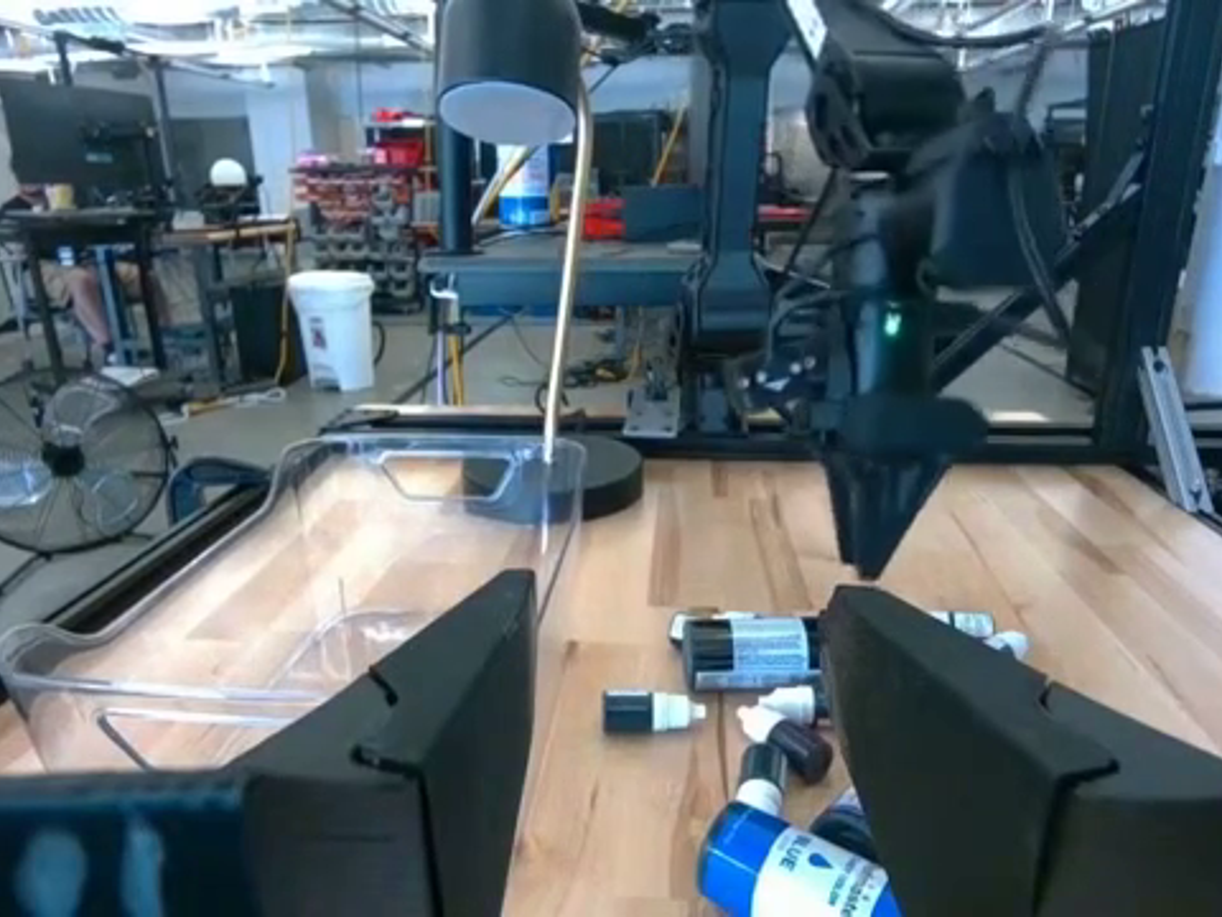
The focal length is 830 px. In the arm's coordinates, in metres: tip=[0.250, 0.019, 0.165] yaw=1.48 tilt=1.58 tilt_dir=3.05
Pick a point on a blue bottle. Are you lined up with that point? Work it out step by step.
Blue bottle: pixel (772, 874)
Where the gripper would land, going straight down: below the picture
Gap right in the picture ≈ 0.038 m
Gap up in the picture ≈ 0.105 m
Picture right, in the arm's axes = (cos(yaw), sin(yaw)) = (cos(1.48), sin(1.48)) = (0.091, 0.996)
Picture up, in the arm's axes = (-sin(yaw), cos(yaw)) = (-0.996, 0.091)
Move = gap right × picture right + gap up × picture up = 0.038 × (0.091, 0.996) + 0.105 × (-0.996, 0.091) = (-0.101, 0.047) m
New position = tip + move = (0.250, 0.019) + (-0.101, 0.047) = (0.149, 0.066) m
Length of the move = √((-0.101)² + 0.047²) = 0.111 m
Lined up (within 0.02 m)? 0.111 ≥ 0.02, so no
